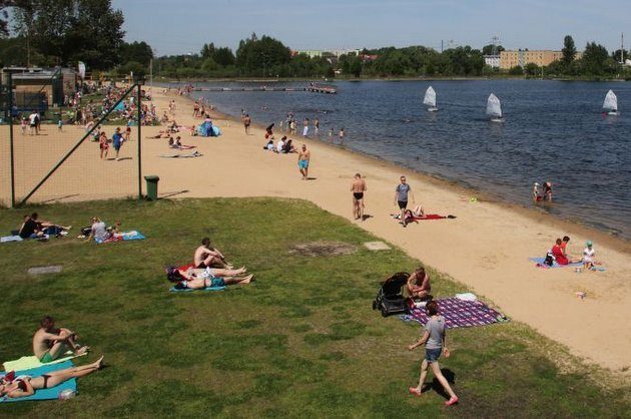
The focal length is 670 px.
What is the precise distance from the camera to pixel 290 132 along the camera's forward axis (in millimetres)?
57438

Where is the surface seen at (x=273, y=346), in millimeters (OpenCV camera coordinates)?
(-732, 2409, 11805)

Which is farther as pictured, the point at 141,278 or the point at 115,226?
the point at 115,226

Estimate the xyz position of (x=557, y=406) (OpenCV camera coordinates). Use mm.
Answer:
(3540, 2880, 9805)

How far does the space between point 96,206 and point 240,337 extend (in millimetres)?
12499

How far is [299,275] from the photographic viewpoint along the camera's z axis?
15773 millimetres

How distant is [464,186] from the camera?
33.5 meters

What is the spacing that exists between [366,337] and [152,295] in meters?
4.94

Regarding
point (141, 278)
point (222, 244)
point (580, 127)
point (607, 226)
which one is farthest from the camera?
point (580, 127)

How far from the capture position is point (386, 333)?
1245 cm

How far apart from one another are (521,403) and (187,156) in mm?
28809

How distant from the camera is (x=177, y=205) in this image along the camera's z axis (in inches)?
909

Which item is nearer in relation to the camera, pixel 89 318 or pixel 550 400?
pixel 550 400

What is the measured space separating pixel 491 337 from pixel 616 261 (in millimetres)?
8657

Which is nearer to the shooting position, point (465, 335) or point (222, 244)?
point (465, 335)

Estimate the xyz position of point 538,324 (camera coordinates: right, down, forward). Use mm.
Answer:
(4447, 2288, 13367)

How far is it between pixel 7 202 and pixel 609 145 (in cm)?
4742

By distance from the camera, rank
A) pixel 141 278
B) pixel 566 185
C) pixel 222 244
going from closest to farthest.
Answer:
pixel 141 278 < pixel 222 244 < pixel 566 185

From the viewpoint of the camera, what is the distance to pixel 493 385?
10.4 meters

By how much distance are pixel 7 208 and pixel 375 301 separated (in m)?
14.8

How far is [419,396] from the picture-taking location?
1012 centimetres

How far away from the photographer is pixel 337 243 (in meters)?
18.7

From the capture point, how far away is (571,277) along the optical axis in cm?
1667
